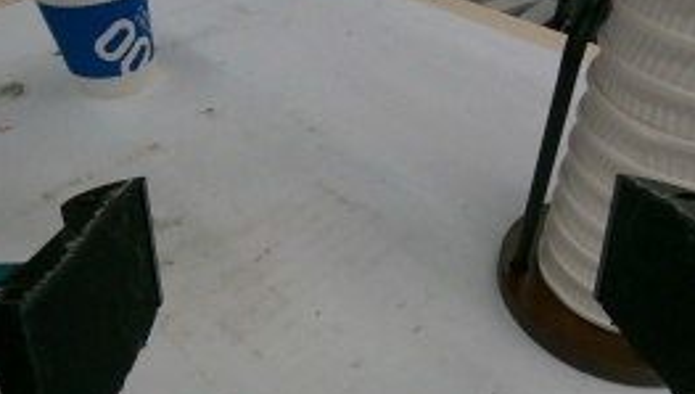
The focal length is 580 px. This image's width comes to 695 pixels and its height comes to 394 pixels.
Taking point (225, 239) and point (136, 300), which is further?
point (225, 239)

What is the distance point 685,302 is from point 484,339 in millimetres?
164

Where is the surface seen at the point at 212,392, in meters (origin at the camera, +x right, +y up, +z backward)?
(-0.054, -0.078, -0.224)

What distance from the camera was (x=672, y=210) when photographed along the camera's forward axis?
9.1cm

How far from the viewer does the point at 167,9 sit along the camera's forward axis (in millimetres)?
535

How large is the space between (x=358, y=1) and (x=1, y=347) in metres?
0.52

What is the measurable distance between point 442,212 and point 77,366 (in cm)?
25.1

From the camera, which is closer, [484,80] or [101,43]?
[101,43]

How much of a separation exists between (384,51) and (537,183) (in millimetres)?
259

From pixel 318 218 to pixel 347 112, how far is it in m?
0.11

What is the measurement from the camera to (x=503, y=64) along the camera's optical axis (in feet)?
1.45

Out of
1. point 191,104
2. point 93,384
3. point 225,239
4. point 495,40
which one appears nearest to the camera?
point 93,384

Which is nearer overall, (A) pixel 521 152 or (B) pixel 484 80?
(A) pixel 521 152

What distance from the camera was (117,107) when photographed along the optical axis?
401 mm

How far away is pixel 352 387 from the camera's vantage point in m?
0.23

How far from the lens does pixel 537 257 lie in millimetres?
258

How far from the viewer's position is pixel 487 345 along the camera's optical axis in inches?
9.53

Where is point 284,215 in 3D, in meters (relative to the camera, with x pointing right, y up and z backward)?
(-0.034, -0.010, -0.309)

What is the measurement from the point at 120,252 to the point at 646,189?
0.09 meters

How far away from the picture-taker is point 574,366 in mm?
232

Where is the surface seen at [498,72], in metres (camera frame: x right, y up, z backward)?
(0.110, 0.091, -0.433)

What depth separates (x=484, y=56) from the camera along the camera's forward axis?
1.489 ft

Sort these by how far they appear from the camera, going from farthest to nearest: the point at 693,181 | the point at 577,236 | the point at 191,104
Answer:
1. the point at 191,104
2. the point at 577,236
3. the point at 693,181
